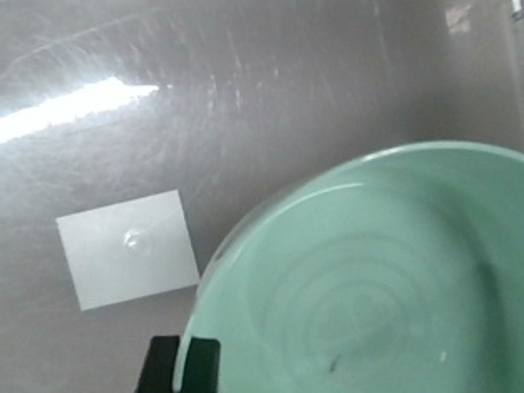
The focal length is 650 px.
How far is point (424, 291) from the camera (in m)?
0.199
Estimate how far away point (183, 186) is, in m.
0.230
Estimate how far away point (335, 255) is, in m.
0.197
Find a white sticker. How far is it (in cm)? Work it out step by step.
Position in the image: (129, 248)
Endpoints: (70, 264), (189, 236)
Apparent span = √((189 - 70)² + (264 - 236)²) = 122 px
Actual span ≈ 4.4 cm
Distance = focal length · actual span / apparent span = 650 · 4.4 / 122 = 23.4 cm
